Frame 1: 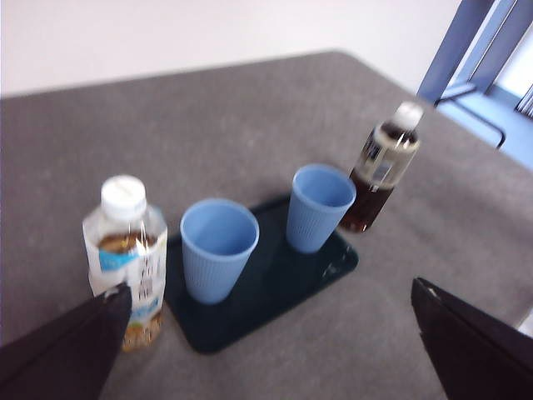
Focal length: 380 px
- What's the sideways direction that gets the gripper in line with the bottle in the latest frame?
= right
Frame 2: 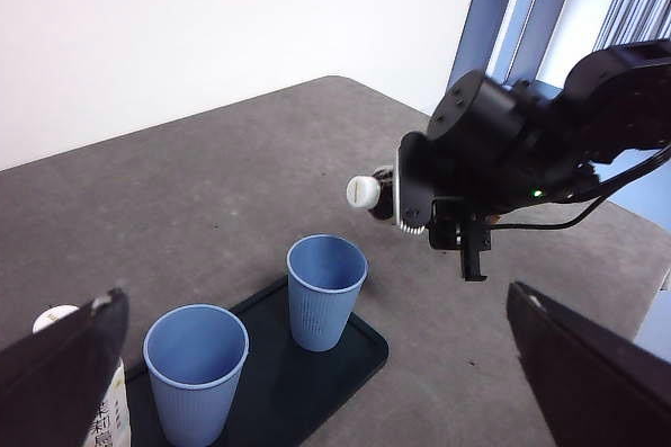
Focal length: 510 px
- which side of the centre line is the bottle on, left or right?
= left
